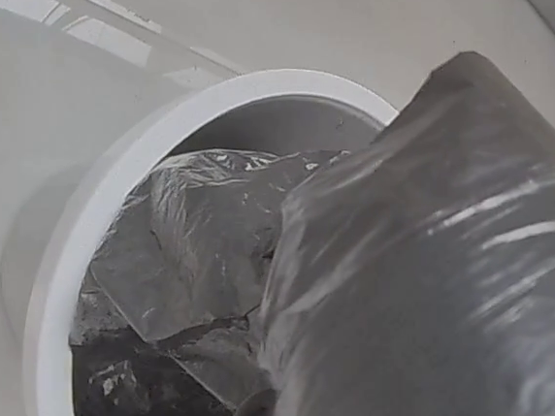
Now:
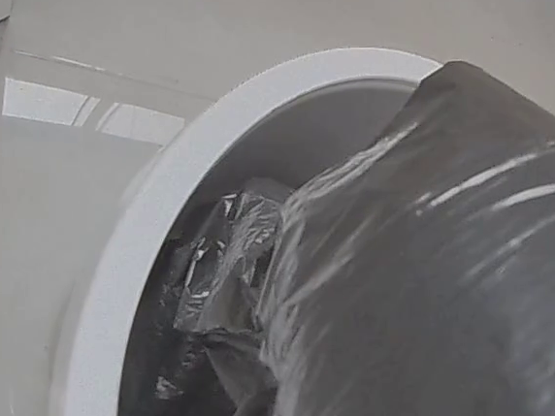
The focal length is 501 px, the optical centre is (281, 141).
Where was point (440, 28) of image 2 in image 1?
[412, 26]
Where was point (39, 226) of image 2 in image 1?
[0, 127]
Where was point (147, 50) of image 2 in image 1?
out of view
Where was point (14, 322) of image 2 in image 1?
out of view
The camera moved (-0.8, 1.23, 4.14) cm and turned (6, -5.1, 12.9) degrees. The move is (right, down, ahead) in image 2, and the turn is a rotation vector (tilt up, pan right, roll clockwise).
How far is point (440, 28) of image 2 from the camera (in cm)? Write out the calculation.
Same point in image 1: (412, 26)
Lens distortion: too large to triangulate
Estimated depth ≈ 62.8 cm
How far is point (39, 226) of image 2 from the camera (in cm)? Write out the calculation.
Same point in image 1: (0, 127)
Lens distortion: too large to triangulate
Estimated depth ≈ 31.2 cm
